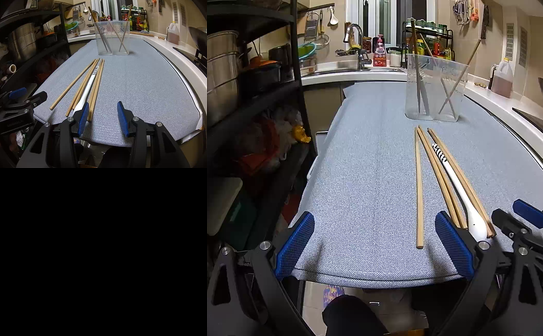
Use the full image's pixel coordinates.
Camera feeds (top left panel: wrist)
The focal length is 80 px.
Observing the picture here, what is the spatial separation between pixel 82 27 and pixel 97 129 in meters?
1.516

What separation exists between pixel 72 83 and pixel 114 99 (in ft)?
0.387

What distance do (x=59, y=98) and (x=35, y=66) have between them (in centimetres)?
68.5

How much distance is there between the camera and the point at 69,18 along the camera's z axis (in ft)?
3.304

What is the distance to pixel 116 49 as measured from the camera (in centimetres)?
33.2

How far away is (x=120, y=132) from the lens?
106 millimetres

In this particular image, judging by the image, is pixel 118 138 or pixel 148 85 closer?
pixel 118 138

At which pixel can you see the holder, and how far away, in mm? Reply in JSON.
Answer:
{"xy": [112, 38], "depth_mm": 301}

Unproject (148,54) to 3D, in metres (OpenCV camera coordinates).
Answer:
(0.227, -0.151, 0.342)

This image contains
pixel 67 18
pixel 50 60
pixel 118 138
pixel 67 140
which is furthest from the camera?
pixel 67 18

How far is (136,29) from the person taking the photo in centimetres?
91.4

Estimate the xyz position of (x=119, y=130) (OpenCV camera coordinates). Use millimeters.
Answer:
(25, 71, 110)

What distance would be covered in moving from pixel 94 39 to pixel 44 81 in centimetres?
63.9

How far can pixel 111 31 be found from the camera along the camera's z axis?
27.9 cm

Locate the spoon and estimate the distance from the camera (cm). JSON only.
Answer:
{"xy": [85, 94], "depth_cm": 16.4}

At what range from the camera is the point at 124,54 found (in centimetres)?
33.9

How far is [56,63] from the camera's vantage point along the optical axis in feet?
2.512

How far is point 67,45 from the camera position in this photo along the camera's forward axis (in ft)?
2.629

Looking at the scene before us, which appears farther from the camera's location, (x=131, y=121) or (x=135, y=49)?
(x=135, y=49)
